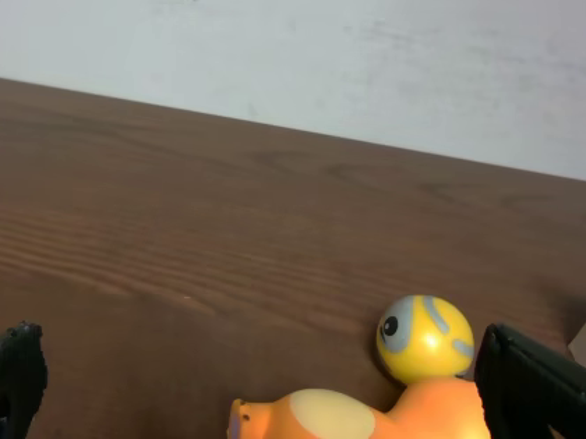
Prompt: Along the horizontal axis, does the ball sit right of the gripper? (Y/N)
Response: Y

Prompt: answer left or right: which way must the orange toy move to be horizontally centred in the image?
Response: left

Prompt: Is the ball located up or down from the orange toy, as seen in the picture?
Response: up

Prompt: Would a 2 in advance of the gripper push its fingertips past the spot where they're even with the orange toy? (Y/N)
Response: N

